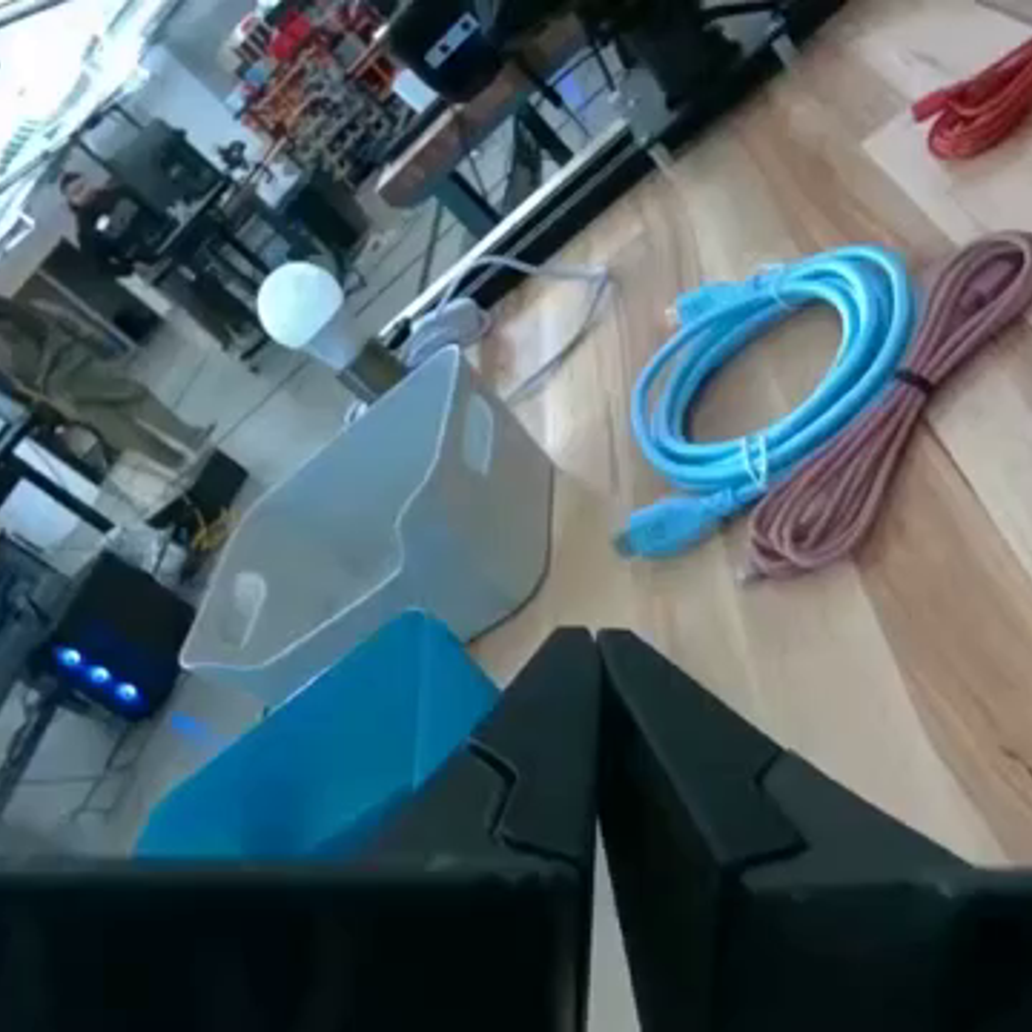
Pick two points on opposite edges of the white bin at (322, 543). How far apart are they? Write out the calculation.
Actual size ≈ 20.0 cm
Edges: (232, 683), (529, 436)
Size in the image = √((529 − 232)² + (683 − 436)²) = 386 px
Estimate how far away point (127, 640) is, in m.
3.447
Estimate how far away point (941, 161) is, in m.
0.427
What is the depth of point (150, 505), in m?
4.271
